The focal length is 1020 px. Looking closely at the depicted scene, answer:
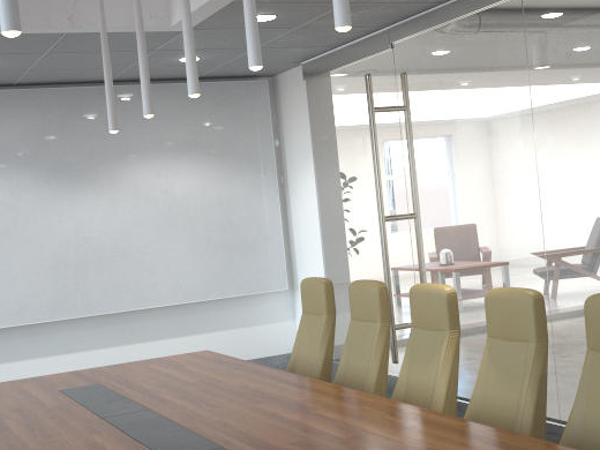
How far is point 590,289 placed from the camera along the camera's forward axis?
723 cm

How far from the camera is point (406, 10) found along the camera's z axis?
28.7 ft

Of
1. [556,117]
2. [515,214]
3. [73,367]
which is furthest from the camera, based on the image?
[73,367]

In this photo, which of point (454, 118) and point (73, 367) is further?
point (73, 367)

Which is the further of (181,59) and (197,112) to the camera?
(197,112)

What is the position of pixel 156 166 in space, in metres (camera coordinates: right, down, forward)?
(-1.59, -0.65, 11.43)

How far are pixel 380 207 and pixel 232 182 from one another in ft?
8.82

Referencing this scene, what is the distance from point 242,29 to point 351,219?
8.47ft

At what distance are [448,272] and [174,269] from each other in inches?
146

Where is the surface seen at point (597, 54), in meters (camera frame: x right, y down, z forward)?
(2.03, -1.16, 6.94)

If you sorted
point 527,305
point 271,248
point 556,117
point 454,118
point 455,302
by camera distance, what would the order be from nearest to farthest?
point 527,305 → point 455,302 → point 556,117 → point 454,118 → point 271,248

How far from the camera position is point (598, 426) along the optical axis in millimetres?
4424

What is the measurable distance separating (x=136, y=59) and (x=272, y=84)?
2553 millimetres

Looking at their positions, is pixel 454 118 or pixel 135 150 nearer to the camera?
pixel 454 118

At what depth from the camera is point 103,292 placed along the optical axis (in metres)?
11.2

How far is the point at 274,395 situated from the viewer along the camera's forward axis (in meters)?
5.67

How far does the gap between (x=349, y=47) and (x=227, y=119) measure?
83.0 inches

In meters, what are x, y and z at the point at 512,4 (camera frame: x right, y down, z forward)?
(1.62, -1.68, 7.75)

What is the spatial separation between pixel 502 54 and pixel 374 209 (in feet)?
8.58

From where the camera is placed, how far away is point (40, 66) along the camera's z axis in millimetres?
9888

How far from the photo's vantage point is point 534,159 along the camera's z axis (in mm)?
7680

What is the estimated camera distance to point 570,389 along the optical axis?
24.8ft

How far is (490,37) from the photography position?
8.05m
